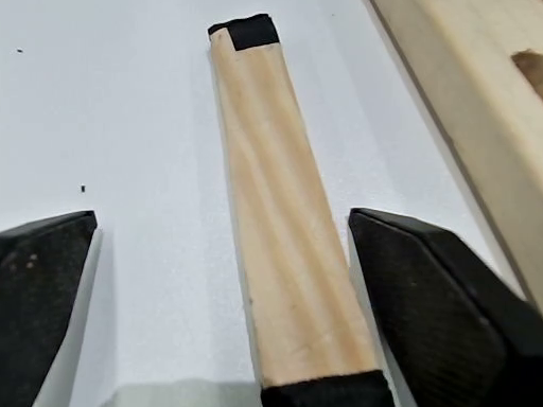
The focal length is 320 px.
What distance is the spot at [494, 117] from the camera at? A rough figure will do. 98mm.
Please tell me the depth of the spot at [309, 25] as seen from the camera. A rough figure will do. 144mm.
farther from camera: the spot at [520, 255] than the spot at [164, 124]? No.
